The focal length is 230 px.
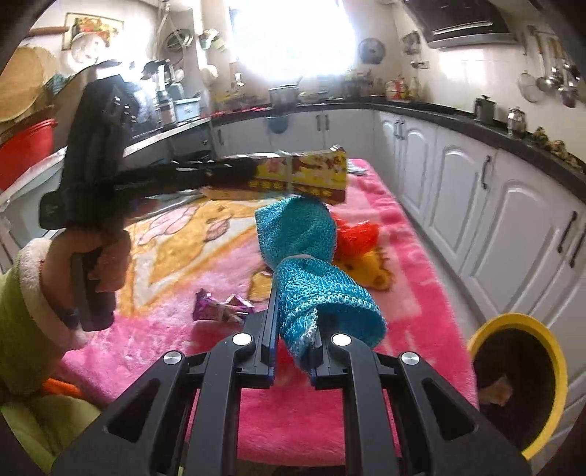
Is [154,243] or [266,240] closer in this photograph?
[266,240]

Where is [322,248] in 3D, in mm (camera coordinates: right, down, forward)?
(22, 5, 154)

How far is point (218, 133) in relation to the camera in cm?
155.0

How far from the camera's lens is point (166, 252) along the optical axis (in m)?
0.41

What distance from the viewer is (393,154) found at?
134.3 centimetres

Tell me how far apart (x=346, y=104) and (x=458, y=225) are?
1218mm

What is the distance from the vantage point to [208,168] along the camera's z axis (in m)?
0.14

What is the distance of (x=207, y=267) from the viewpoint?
0.36 m

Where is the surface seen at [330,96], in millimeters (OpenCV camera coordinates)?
(368, -1357, 1780)

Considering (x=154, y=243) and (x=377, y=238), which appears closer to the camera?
(x=377, y=238)

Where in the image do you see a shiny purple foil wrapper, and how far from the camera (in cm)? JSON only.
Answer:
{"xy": [223, 306], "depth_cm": 25.1}

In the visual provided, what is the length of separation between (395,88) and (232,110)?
1451 millimetres

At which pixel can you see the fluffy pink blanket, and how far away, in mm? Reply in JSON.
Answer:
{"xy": [403, 234], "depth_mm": 364}

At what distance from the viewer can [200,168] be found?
5.37 inches

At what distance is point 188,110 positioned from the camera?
1.22 metres

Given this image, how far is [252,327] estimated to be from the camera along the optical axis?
8.8 cm

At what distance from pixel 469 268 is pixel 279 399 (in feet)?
3.07

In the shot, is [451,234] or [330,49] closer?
[451,234]

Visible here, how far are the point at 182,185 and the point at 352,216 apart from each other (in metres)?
0.36

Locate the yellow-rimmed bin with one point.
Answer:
(513,385)
